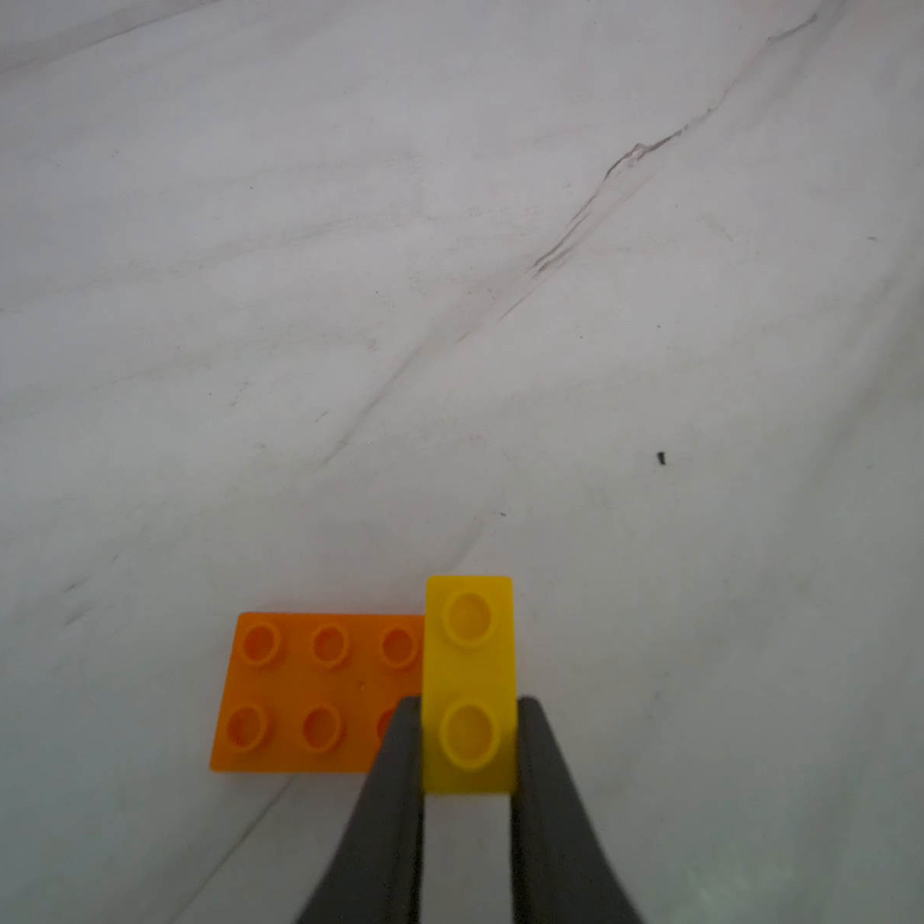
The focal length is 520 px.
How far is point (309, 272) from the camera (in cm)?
19.0
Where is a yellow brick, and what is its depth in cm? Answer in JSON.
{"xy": [470, 714], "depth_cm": 8.1}
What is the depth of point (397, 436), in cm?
16.1
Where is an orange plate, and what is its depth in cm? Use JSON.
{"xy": [322, 671], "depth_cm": 11.9}
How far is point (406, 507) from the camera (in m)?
0.15
